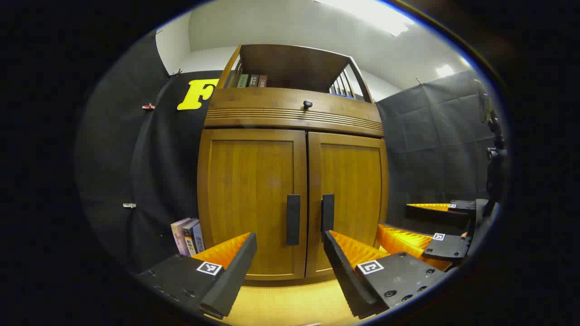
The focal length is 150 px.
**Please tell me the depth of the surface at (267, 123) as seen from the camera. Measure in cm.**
Approx. 37.0 centimetres

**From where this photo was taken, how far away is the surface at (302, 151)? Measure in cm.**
Approx. 37.2 centimetres

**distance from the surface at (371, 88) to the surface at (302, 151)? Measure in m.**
Approx. 2.003 metres

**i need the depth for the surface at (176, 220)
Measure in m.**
Approx. 0.597 metres

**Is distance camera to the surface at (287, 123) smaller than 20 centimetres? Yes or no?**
No

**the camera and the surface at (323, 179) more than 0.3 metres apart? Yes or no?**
Yes

